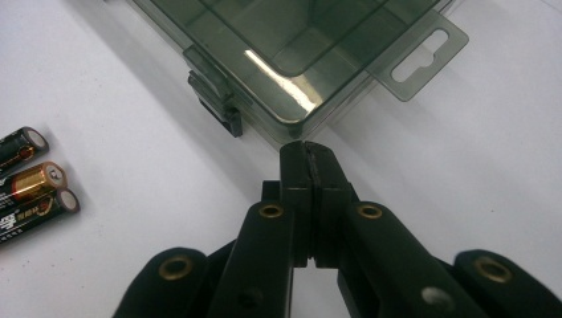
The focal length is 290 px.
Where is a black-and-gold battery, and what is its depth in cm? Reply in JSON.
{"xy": [32, 182], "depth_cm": 12.5}
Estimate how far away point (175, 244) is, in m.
0.128
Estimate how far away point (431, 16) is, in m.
0.111
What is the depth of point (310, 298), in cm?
12.2
